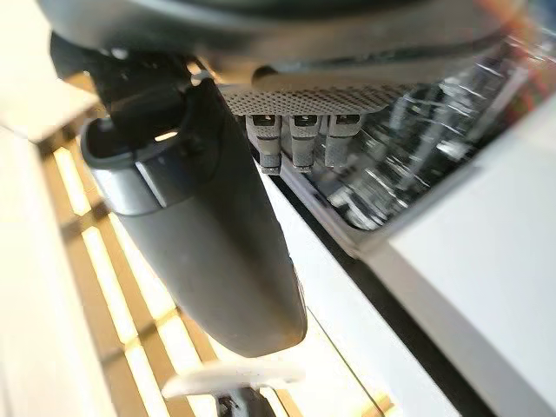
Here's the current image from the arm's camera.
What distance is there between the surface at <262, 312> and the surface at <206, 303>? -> 1.9 cm
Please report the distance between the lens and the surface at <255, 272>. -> 7.5 cm
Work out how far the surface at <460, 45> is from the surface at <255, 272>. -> 6.9 cm
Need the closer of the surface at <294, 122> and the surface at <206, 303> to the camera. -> The surface at <206, 303>
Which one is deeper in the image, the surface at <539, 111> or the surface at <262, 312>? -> The surface at <539, 111>
